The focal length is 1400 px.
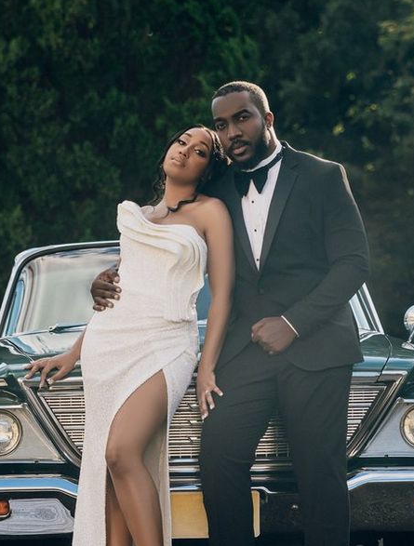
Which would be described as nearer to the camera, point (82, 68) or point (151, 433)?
point (151, 433)

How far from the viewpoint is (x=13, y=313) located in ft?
22.5

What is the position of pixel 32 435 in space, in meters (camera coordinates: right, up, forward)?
(-0.67, -0.63, 5.39)

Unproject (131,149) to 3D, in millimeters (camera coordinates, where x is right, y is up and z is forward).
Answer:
(-890, 1462, 16465)

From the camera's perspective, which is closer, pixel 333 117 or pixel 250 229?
pixel 250 229

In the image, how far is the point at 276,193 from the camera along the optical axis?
516 cm

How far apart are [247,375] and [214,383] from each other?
0.12m

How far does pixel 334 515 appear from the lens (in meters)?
4.90

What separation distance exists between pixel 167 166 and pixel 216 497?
1.24 meters

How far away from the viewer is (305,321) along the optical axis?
4943mm

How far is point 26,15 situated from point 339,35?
31.6ft

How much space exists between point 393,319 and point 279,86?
15.9 ft

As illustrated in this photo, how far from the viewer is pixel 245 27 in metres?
25.1

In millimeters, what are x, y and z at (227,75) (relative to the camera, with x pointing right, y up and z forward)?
(263, 2526, 17835)

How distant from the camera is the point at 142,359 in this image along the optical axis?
5.11 m

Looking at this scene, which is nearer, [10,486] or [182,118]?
[10,486]

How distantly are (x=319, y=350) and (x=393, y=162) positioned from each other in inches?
800

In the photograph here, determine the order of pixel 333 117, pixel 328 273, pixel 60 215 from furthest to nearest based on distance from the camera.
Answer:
pixel 333 117
pixel 60 215
pixel 328 273

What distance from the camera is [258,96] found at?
519 centimetres

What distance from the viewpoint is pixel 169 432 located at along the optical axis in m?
5.26

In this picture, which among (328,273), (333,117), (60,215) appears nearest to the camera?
(328,273)

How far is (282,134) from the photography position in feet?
83.9

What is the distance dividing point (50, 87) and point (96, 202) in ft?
5.25
